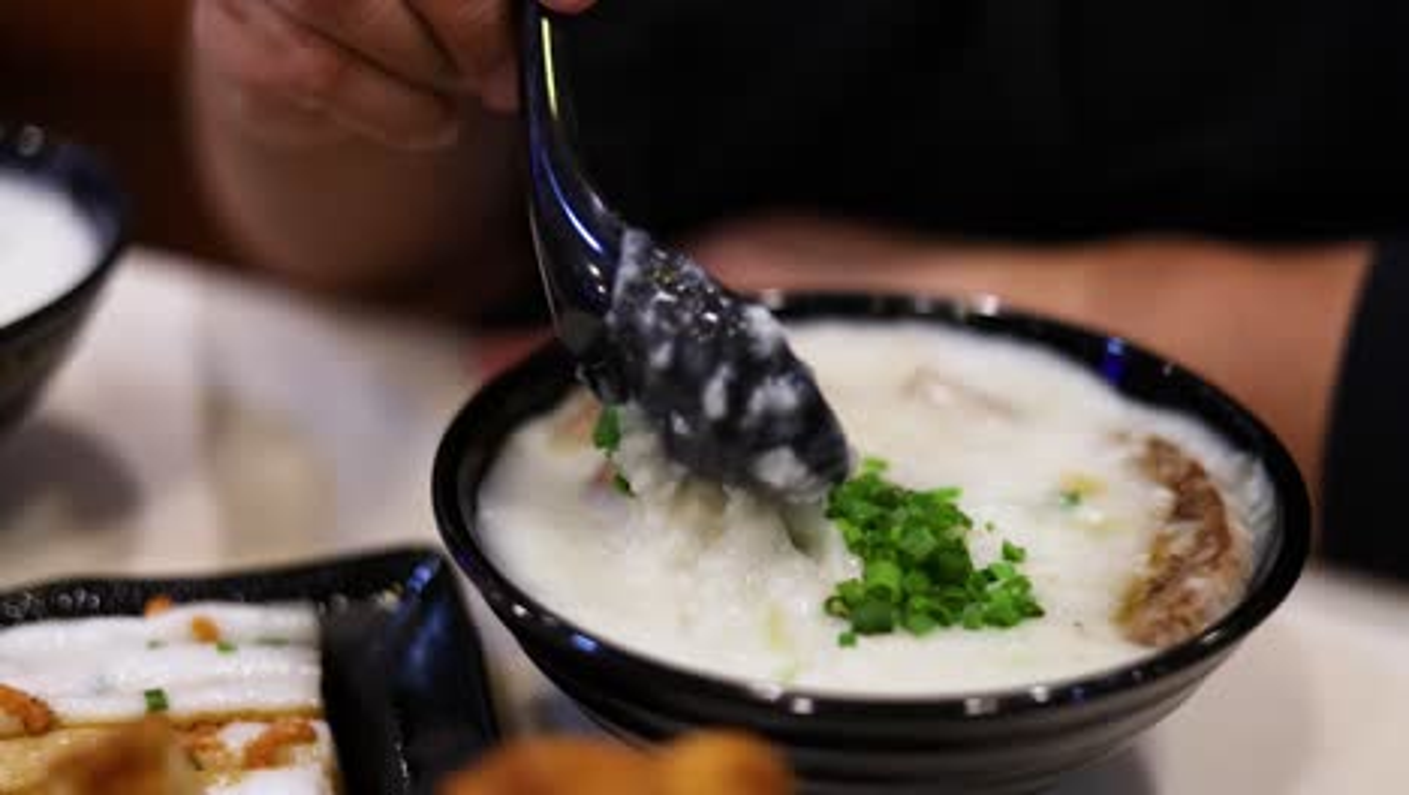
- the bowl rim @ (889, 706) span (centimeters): 16
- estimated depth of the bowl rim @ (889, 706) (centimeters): 45
